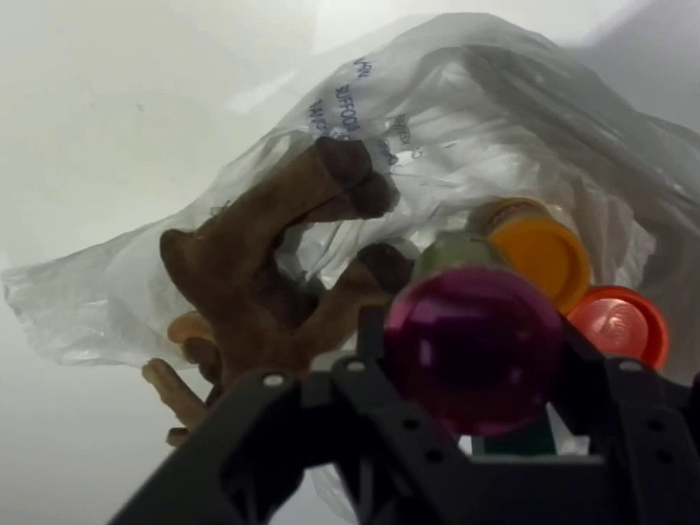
In this image, the depth of pixel column 663, row 86 is roughly 0.249 m.
Between pixel column 524, row 385 and pixel column 611, row 165, the more distant from the lens is pixel column 611, row 165.
The distance from the camera to pixel column 646, row 267 is 0.283 m.
The straight-line distance between pixel column 663, row 86 and pixel column 524, row 385 is 0.185 m.
The image puts pixel column 642, row 262 at a depth of 0.282 m.
The camera is separated from pixel column 18, row 278 by 0.291 m.
The estimated depth of pixel column 290, row 257 from the camera is 0.303 m.
